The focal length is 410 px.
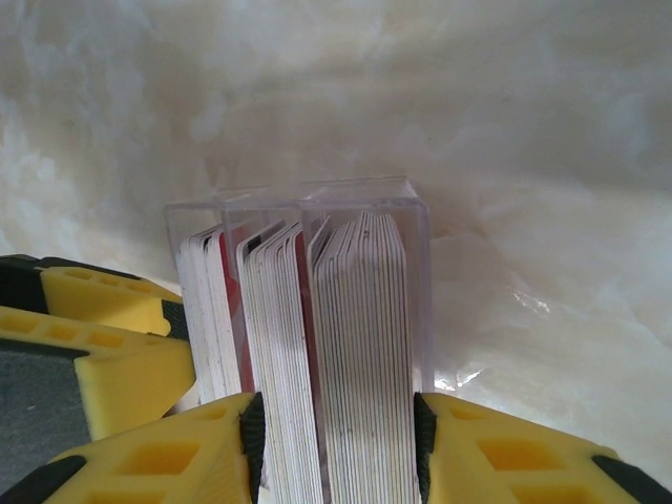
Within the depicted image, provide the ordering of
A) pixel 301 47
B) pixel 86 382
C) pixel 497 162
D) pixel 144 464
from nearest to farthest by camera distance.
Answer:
1. pixel 144 464
2. pixel 86 382
3. pixel 497 162
4. pixel 301 47

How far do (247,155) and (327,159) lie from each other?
1.55 inches

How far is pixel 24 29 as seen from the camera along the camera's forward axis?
0.228 metres

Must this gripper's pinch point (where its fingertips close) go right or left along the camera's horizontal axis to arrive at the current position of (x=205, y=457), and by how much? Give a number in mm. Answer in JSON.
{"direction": "left", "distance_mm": 21}

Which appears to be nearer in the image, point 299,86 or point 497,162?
point 497,162

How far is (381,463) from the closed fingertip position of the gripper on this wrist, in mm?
17

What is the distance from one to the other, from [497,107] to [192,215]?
5.63 inches

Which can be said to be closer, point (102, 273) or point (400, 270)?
point (400, 270)

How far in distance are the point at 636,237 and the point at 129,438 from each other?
0.142 metres

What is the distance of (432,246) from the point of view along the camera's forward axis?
0.502 ft

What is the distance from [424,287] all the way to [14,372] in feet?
0.414

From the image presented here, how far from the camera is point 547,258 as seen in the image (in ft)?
0.447

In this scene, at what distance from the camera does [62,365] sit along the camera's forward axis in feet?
0.352

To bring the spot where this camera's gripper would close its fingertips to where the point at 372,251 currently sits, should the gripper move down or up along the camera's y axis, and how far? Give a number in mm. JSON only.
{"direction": "up", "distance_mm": 36}

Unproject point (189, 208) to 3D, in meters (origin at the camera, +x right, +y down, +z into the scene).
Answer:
(-0.070, -0.023, 0.196)

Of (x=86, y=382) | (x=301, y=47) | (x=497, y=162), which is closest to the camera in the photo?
(x=86, y=382)

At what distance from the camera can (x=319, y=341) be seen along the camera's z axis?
0.094m

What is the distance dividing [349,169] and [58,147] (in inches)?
7.34

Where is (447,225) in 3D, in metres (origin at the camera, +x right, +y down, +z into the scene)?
(0.040, -0.011, 0.149)

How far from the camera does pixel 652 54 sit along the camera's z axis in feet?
0.370

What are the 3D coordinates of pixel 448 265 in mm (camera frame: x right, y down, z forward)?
(41, 3, 152)

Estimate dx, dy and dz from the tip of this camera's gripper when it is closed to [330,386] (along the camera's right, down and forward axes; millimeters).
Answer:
(-2, -5, 3)

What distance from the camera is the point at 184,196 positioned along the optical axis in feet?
0.664

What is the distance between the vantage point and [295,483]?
0.115m

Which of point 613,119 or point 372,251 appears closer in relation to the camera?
point 372,251

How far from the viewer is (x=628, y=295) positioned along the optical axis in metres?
0.128

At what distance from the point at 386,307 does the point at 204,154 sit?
0.450 feet
